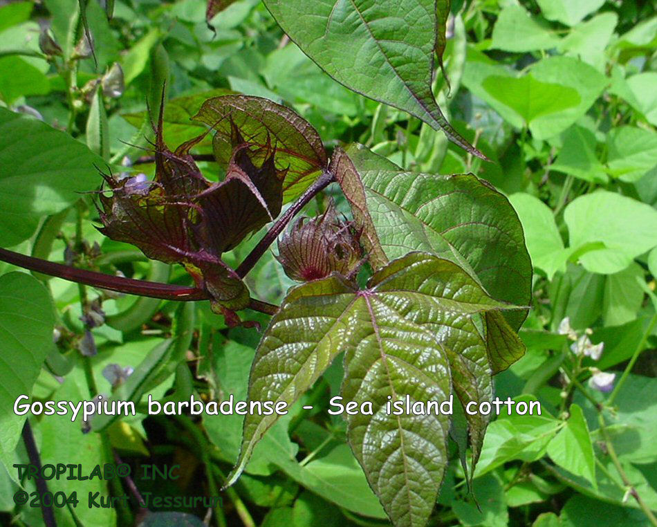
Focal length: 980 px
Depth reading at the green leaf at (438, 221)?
About 36.4 cm
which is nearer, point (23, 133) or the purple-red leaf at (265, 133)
The purple-red leaf at (265, 133)
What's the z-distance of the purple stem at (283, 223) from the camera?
About 34.3 cm
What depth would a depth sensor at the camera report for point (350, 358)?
About 31.6 cm
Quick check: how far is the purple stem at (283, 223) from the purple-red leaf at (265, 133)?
About 4.1 cm
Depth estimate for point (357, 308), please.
About 32.6 cm
